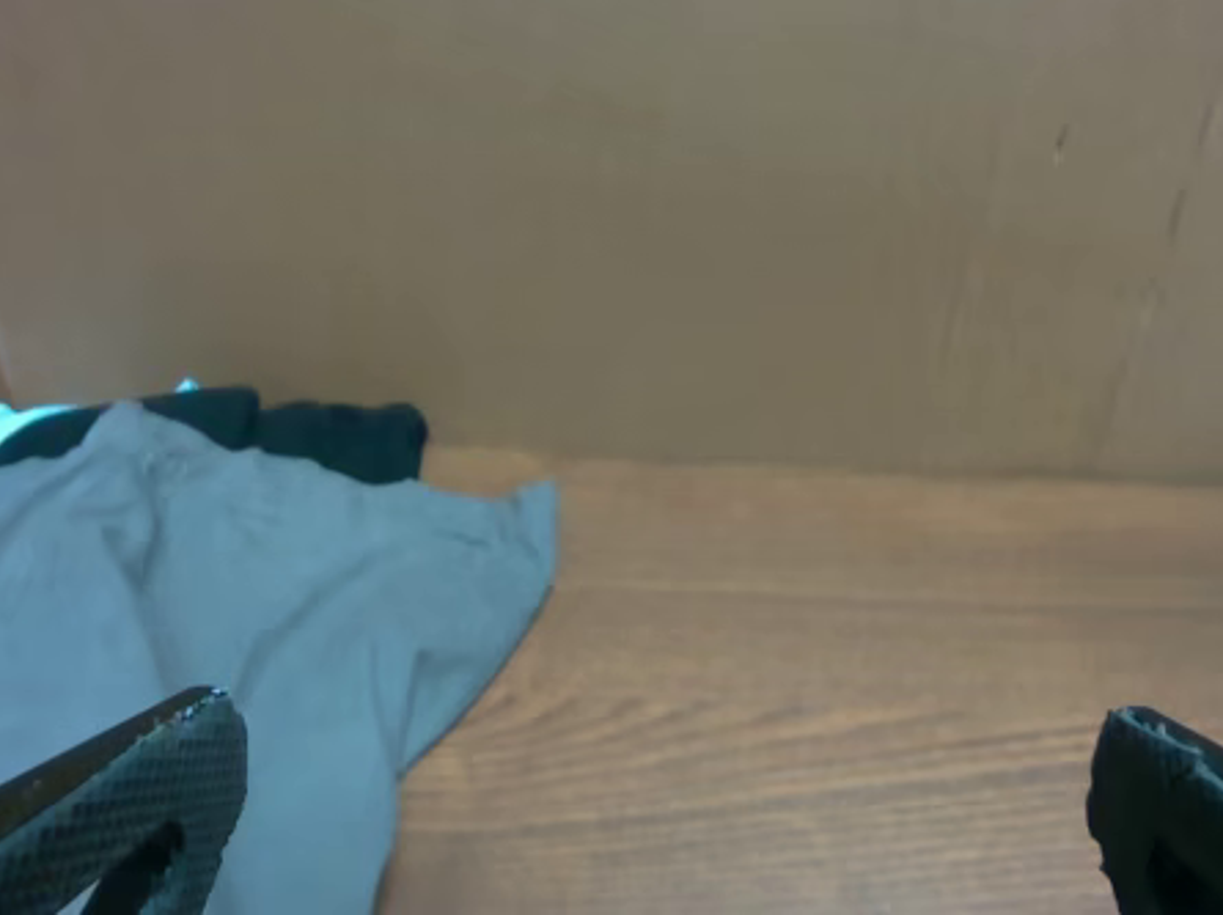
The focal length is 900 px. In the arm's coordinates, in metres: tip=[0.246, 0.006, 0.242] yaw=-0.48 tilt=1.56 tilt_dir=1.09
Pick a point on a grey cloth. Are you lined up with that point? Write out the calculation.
Grey cloth: pixel (306, 627)
Spot straight below the gripper: below the picture
Offset right in the picture: about -0.153 m
Offset up in the picture: about 0.264 m
Picture right, in the arm's axes = (cos(yaw), sin(yaw)) = (cos(-0.48), sin(-0.48)) = (0.887, -0.462)
Picture up, in the arm's axes = (-sin(yaw), cos(yaw)) = (0.462, 0.887)
Move = offset right * picture right + offset up * picture up = -0.153 * (0.887, -0.462) + 0.264 * (0.462, 0.887) = (-0.014, 0.305) m
Goal = tip + move = (0.246, 0.006) + (-0.014, 0.305) = (0.232, 0.311) m
Length of the move = sqrt((-0.014)^2 + 0.305^2) = 0.305 m
Lined up (within 0.02 m)? 0.305 >= 0.02, so no
